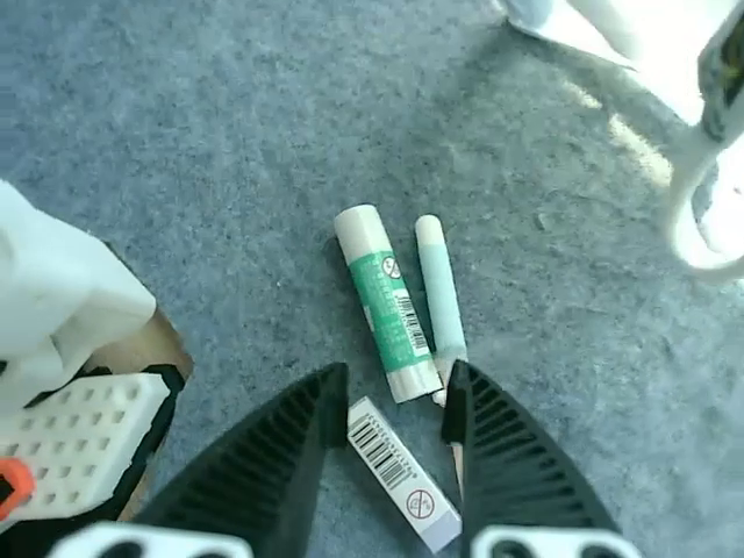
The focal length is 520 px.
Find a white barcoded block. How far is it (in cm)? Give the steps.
Pixel: (395, 471)
Endpoints: (382, 488), (416, 461)
Size in pixels = √((416 − 382)² + (488 − 461)²) = 43 px
Physical size ≈ 1.5 cm
Depth = focal length × physical size / size in pixels = 520 × 1.5 / 43 = 18.1 cm
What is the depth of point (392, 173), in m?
0.235
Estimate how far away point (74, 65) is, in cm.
25.3
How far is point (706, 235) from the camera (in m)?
0.224
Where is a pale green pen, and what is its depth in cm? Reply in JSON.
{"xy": [436, 292], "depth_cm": 21.4}
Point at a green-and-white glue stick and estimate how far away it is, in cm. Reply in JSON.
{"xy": [383, 297], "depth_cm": 20.5}
